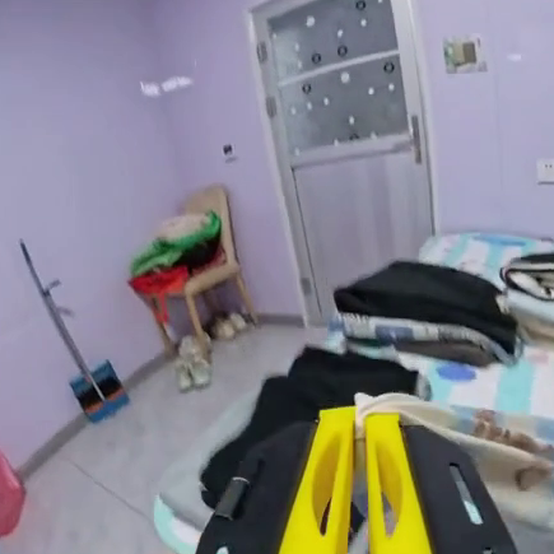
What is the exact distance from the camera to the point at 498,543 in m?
0.051

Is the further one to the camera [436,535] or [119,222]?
[119,222]

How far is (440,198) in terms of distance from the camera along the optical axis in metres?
1.448

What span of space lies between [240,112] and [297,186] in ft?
1.726

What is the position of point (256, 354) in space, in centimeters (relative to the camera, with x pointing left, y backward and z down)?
(11.6, -195.9, 41.5)

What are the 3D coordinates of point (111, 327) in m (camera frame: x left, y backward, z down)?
(0.915, -1.922, 0.219)

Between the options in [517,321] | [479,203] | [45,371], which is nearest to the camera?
[517,321]

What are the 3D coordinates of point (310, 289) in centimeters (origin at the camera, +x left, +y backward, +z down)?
(-18.6, -207.1, 7.0)

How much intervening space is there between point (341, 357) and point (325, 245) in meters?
1.467

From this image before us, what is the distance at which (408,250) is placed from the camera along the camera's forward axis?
1628 mm

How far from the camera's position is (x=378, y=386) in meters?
0.418

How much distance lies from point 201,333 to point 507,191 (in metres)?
1.622

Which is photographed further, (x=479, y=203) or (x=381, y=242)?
(x=381, y=242)

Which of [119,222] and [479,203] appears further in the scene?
[119,222]

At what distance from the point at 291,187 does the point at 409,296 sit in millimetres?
1410

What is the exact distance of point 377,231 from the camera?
1.697 metres

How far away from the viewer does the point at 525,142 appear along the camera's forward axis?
1162 mm

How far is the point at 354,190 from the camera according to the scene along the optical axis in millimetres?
1710

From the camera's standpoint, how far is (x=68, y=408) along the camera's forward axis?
5.460ft

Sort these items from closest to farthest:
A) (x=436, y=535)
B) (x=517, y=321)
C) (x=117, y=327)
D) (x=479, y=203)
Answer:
(x=436, y=535) < (x=517, y=321) < (x=479, y=203) < (x=117, y=327)

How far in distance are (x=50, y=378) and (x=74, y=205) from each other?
2.819 ft

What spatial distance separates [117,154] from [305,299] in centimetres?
136.6

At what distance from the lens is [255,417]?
43.5 cm
